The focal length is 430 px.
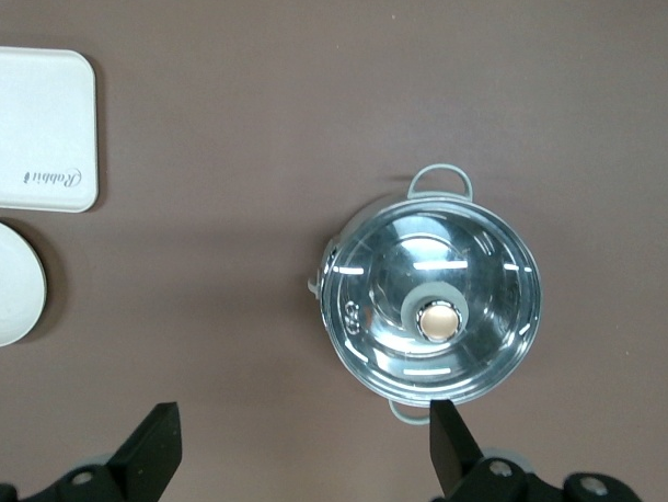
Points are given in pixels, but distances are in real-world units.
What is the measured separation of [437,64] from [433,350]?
1.229ft

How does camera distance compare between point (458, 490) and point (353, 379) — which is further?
point (353, 379)

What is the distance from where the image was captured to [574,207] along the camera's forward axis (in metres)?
0.57

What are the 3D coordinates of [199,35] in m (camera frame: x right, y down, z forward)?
(-0.181, -0.291, 0.570)

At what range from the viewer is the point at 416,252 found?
1.853ft

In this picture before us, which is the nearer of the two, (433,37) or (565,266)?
(433,37)

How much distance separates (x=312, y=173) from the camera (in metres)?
0.59

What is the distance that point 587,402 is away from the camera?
24.30 inches

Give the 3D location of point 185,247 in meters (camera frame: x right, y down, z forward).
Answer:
(-0.216, -0.005, 0.617)

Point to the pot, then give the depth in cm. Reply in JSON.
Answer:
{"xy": [432, 314], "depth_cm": 42.4}

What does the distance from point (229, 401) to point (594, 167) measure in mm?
623

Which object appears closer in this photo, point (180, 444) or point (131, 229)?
point (180, 444)

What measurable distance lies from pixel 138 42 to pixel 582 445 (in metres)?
0.86

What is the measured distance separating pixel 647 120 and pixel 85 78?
76.0 cm

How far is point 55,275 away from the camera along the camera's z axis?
63.7 centimetres

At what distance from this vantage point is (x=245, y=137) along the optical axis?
1.927 feet

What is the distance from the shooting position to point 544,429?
0.63 metres

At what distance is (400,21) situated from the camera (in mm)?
552
